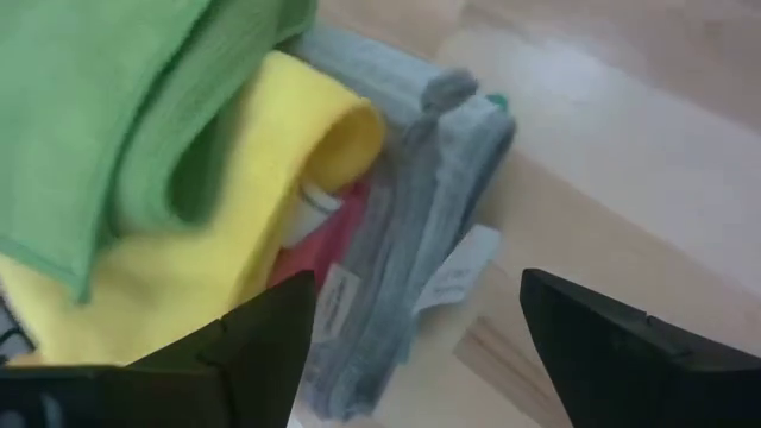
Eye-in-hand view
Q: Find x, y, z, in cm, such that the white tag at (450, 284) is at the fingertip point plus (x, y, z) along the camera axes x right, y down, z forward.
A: (1.6, 0.9, 4.2)
